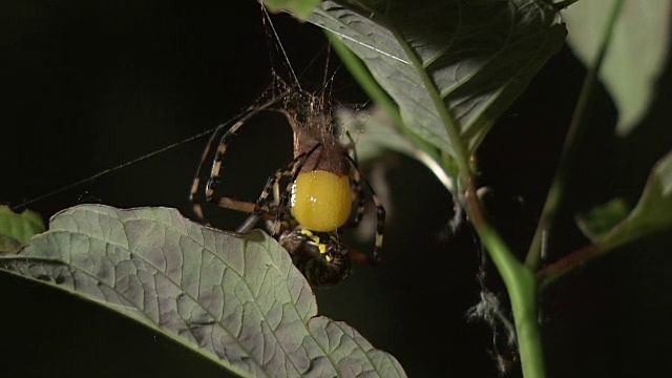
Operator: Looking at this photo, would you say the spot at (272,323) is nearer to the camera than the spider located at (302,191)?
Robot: Yes
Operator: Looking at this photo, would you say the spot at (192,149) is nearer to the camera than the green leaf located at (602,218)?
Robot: No
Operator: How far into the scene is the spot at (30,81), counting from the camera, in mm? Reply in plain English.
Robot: From where the picture was taken, the spot at (30,81) is about 326 mm away.
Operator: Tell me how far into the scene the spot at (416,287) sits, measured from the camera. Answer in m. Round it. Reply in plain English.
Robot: Seen from the camera, the spot at (416,287) lies at a depth of 0.33 m.
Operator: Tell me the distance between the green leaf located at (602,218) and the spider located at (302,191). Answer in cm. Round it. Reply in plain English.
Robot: A straight line from the green leaf located at (602,218) to the spider located at (302,191) would be 6 cm long.
